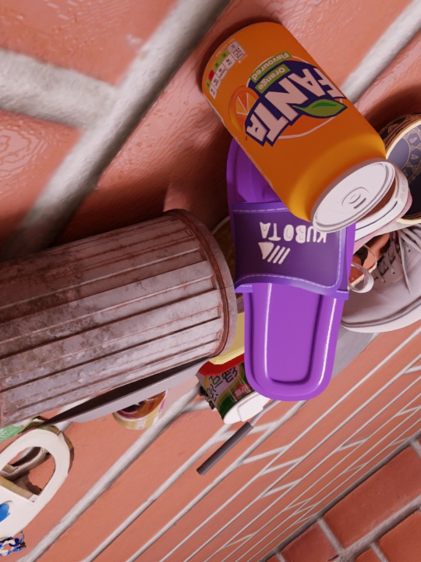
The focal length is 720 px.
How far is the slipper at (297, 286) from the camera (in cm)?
59.6
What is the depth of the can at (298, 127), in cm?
50.2
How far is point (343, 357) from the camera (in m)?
1.026
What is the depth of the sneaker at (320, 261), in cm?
68.9
